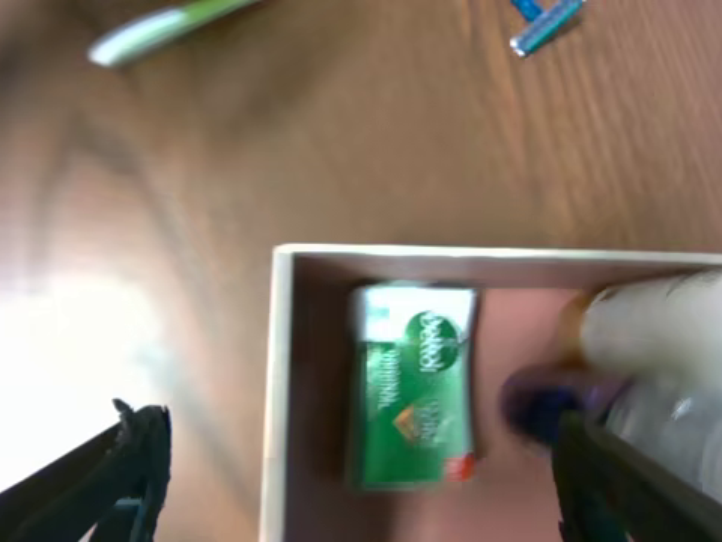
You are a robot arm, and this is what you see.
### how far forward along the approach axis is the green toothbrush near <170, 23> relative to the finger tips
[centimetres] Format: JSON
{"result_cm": 20.6}

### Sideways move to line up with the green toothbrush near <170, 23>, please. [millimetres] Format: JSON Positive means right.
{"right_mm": -99}

